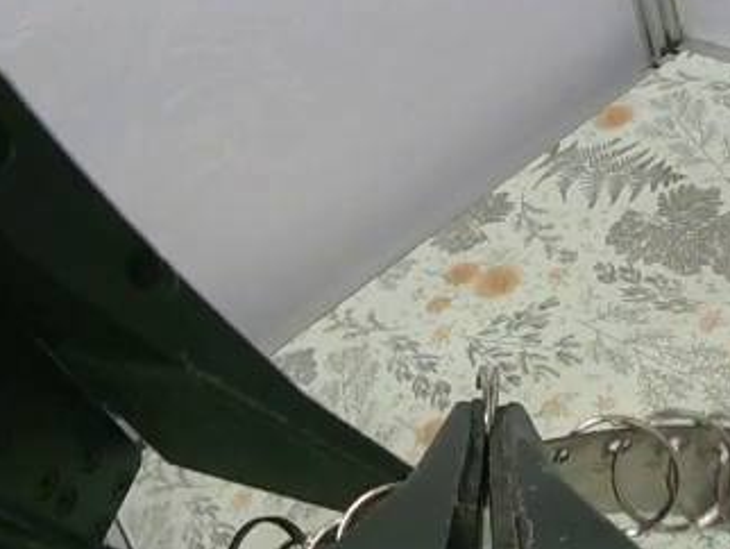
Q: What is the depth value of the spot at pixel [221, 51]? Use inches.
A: ~30.1 inches
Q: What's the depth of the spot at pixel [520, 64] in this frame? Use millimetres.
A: ~902 millimetres
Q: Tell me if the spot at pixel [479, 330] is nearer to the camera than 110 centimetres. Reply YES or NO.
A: YES
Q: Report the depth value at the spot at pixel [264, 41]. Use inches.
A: ~30.6 inches
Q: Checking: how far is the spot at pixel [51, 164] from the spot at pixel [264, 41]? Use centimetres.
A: ~65.3 centimetres
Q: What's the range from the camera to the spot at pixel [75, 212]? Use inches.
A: ~5.9 inches
